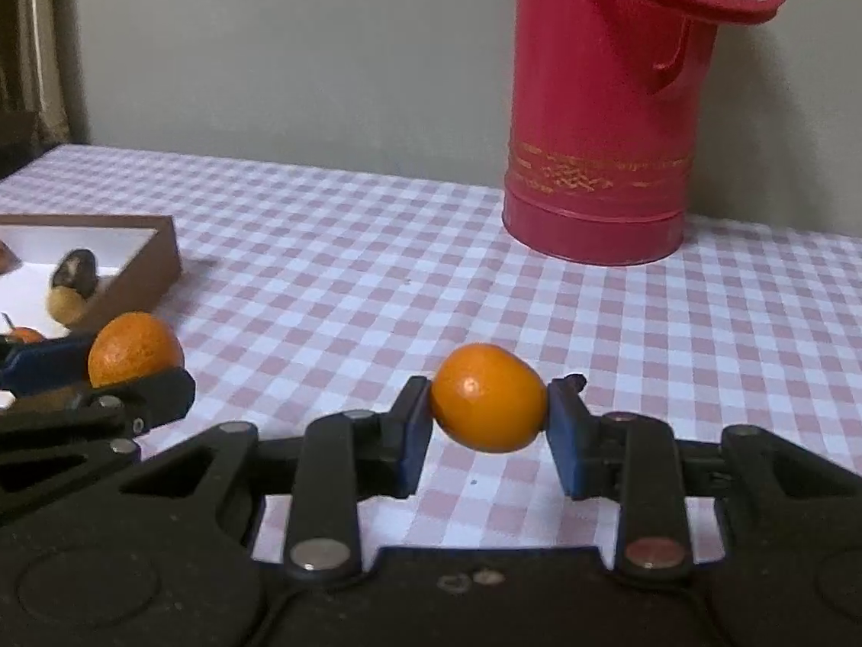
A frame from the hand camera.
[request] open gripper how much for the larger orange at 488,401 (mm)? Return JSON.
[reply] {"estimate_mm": 28}
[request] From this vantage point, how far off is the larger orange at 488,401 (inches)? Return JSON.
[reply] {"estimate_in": 5.0}
